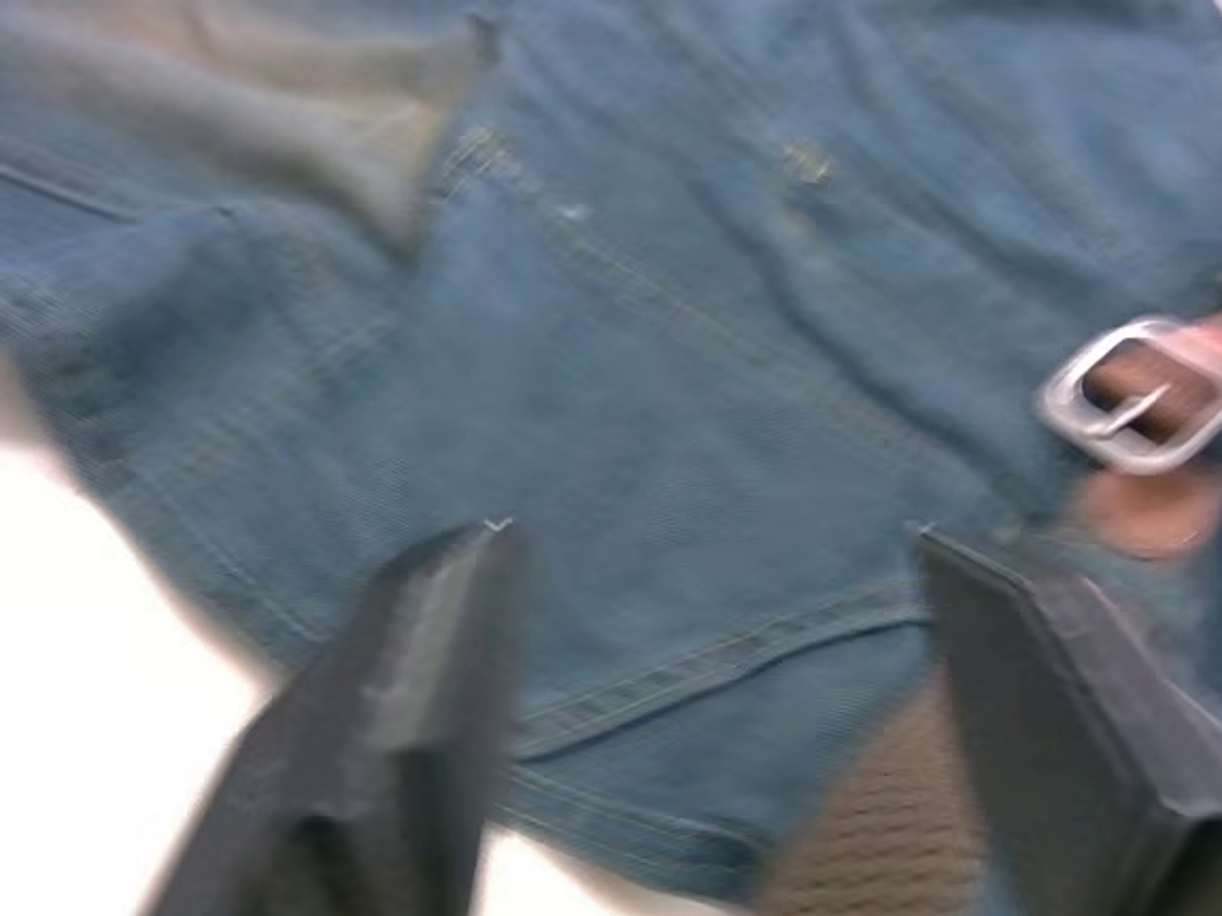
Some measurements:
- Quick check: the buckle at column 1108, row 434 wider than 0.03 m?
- yes
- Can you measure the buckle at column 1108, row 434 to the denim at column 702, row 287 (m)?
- 0.123 m
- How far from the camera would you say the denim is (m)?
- 0.254 m
